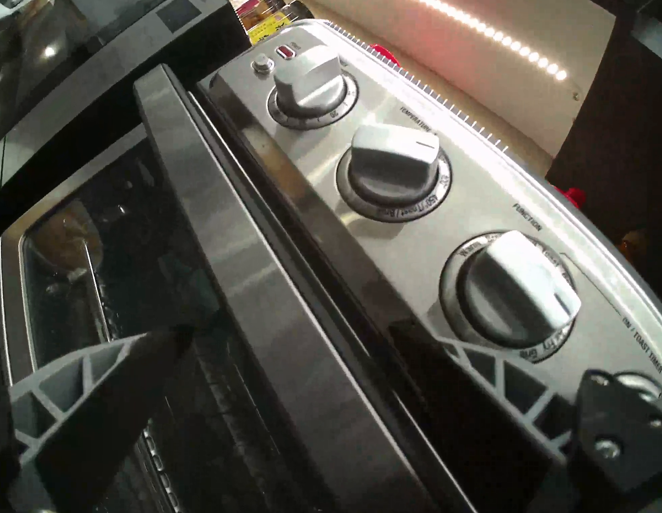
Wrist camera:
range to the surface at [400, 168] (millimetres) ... 135
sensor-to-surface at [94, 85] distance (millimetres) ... 225
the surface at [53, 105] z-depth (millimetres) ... 236
